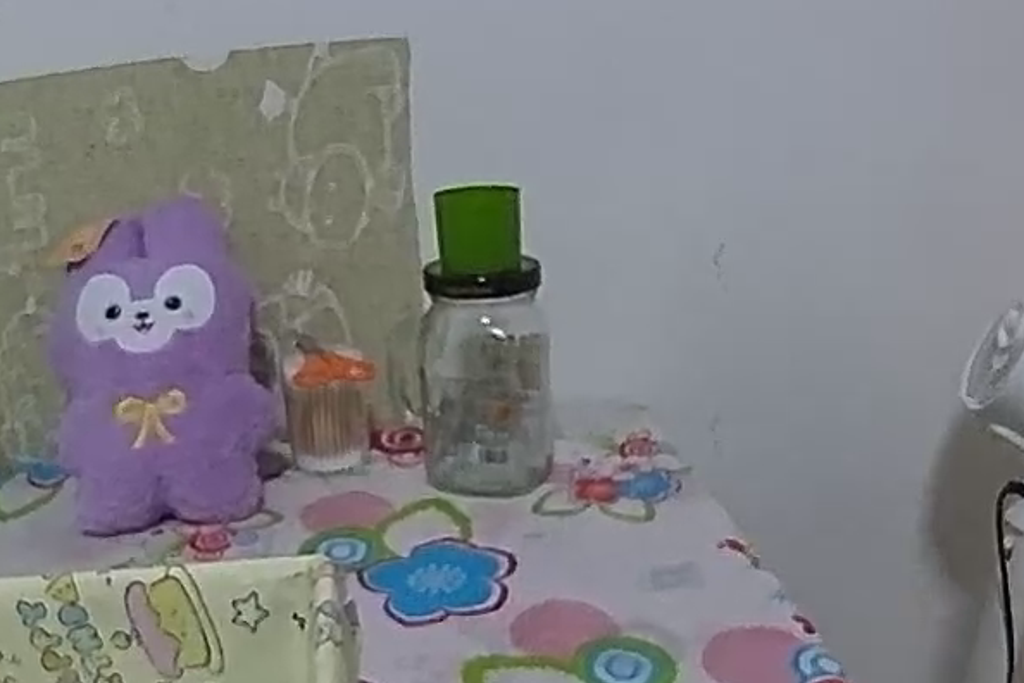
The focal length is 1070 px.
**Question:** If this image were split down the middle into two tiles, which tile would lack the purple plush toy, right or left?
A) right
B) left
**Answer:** A)

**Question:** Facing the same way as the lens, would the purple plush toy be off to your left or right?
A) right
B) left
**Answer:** B)

